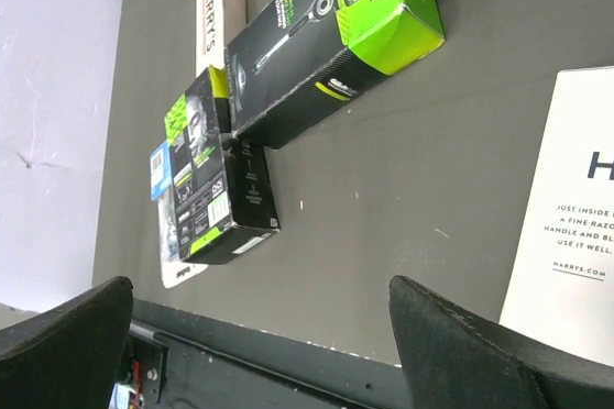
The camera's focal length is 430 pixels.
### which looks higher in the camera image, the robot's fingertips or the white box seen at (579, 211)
The white box seen at (579, 211).

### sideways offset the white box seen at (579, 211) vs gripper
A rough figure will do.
Right by 6 in.

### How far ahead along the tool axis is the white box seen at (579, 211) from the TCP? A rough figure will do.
2 in.

